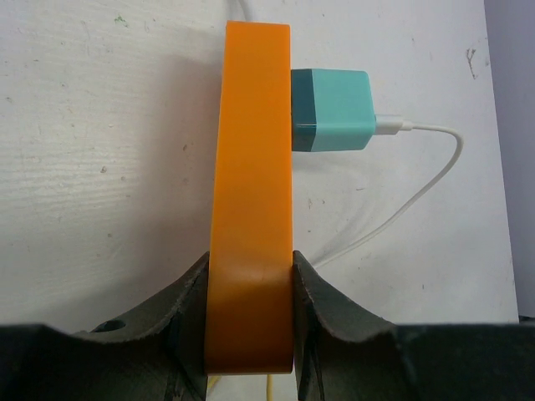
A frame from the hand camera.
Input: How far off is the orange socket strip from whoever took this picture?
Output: The distance between the lens and the orange socket strip is 139 mm.
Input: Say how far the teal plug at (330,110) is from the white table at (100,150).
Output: A straight line from the teal plug to the white table would be 115 mm long.
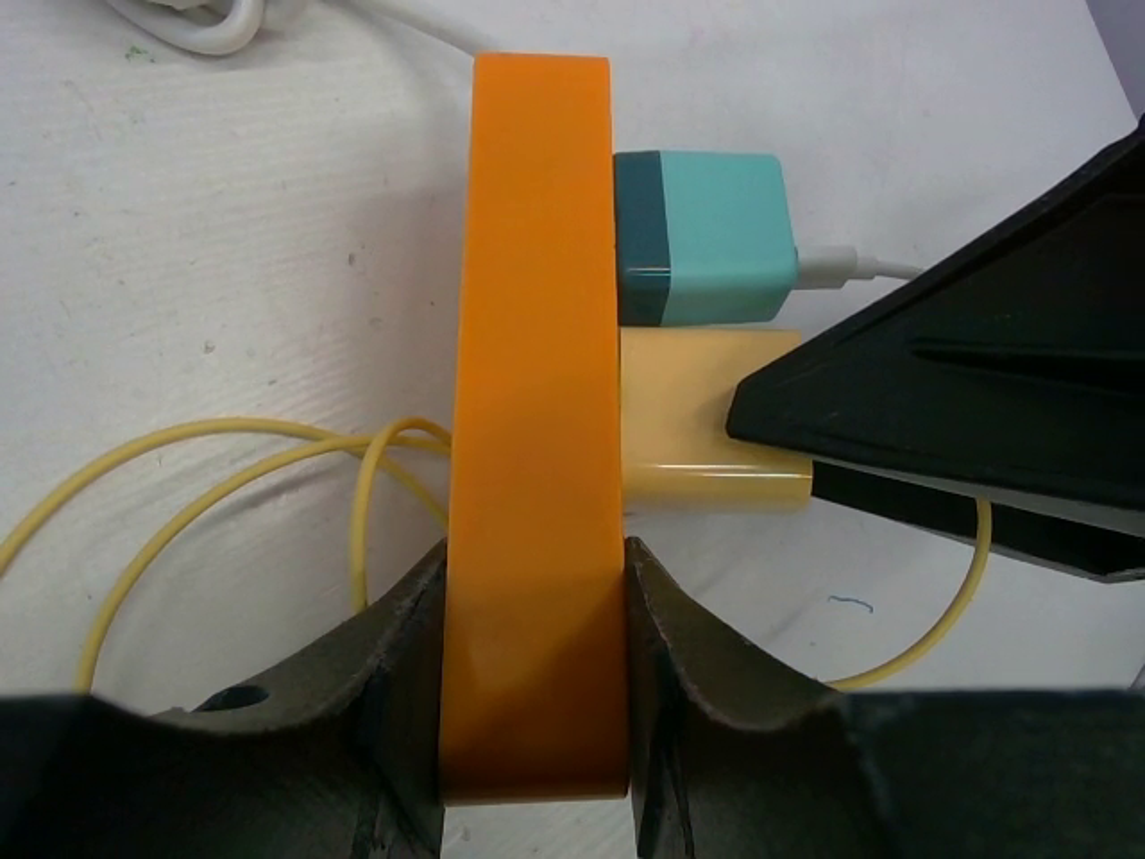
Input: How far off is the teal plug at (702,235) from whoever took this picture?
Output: The distance between the lens and the teal plug at (702,235) is 170 mm.
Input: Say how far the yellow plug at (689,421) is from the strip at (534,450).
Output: A straight line from the yellow plug at (689,421) to the strip would be 41 mm long.
